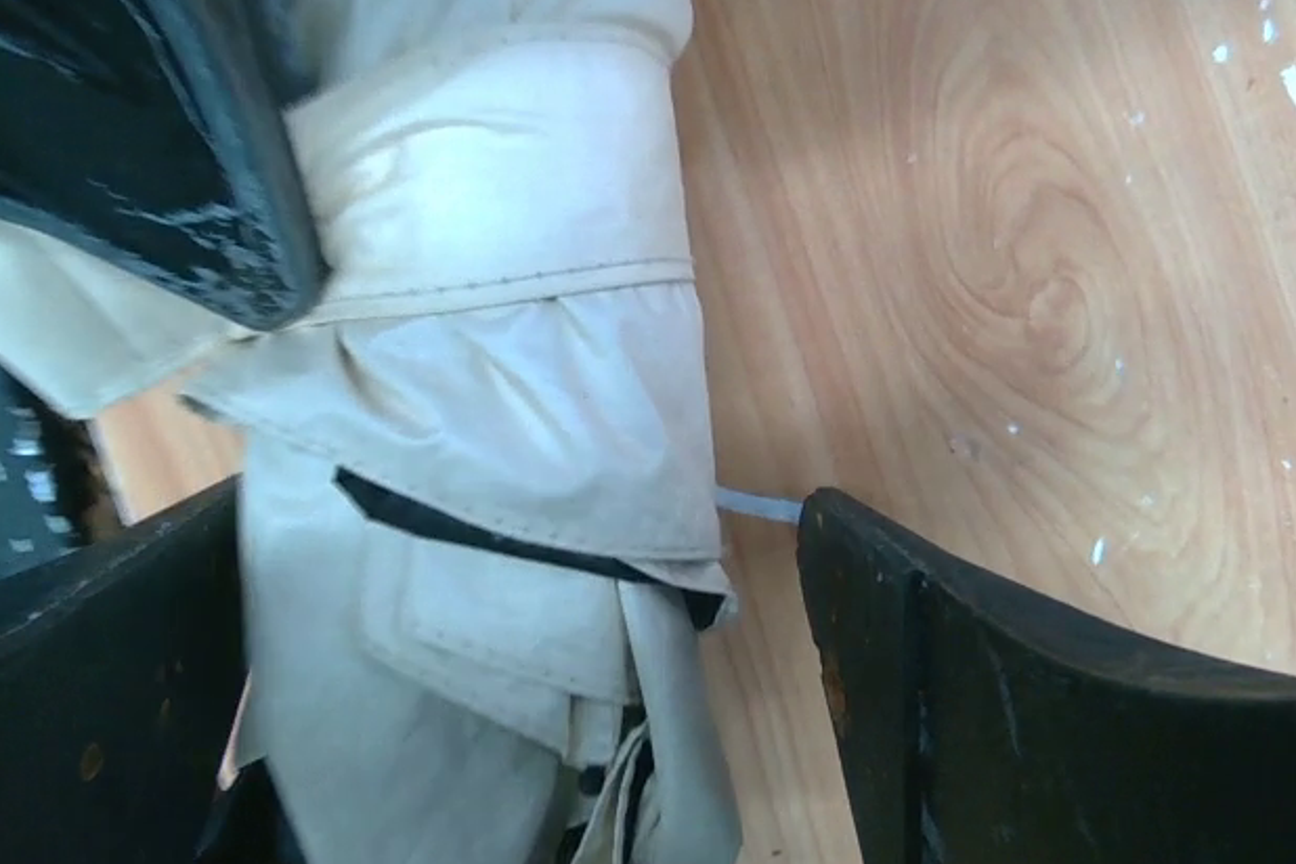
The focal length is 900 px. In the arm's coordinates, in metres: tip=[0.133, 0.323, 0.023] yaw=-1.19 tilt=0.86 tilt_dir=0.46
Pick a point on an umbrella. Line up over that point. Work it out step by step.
Umbrella: pixel (489, 590)
Going straight down, the gripper lands at: (533, 499)
Error right in the image ≈ 0.002 m
Error up in the image ≈ -0.003 m
Image right, in the arm's axes = (cos(yaw), sin(yaw)) = (cos(-1.19), sin(-1.19)) = (0.372, -0.928)
Image up, in the arm's axes = (-sin(yaw), cos(yaw)) = (0.928, 0.372)
Move = error right · image right + error up · image up = 0.002 · (0.372, -0.928) + (-0.003) · (0.928, 0.372) = (-0.002, -0.003) m
Target = tip + move = (0.133, 0.323) + (-0.002, -0.003) = (0.131, 0.320) m
Length of the move = √((-0.002)² + (-0.003)²) = 0.004 m
Lined up before the move (within 0.02 m)? 0.004 < 0.02, so yes
